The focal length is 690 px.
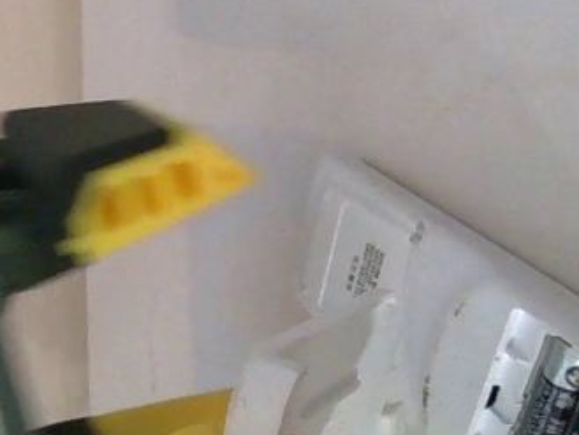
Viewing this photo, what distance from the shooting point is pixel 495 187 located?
0.188 meters

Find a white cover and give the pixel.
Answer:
(310, 353)

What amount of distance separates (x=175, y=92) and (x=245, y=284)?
15.5 cm

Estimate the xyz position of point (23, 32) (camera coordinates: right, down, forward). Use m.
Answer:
(-0.287, -0.200, 0.732)

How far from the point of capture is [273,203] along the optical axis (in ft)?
0.993

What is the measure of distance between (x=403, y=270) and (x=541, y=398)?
2.03 inches

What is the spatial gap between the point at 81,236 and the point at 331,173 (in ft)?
0.336

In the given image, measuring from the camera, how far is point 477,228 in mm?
193

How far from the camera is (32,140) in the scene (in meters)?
0.163

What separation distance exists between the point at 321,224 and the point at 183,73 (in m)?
0.212

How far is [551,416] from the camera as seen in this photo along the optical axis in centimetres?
15.4

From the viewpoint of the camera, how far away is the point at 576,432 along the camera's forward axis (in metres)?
0.150

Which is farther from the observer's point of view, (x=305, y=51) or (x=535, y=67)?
(x=305, y=51)

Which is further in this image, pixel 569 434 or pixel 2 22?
pixel 2 22

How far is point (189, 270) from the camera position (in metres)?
0.394

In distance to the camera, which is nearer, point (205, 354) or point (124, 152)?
point (124, 152)

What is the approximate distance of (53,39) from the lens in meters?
0.746

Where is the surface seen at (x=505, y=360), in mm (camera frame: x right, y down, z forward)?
(49, 33, 161)
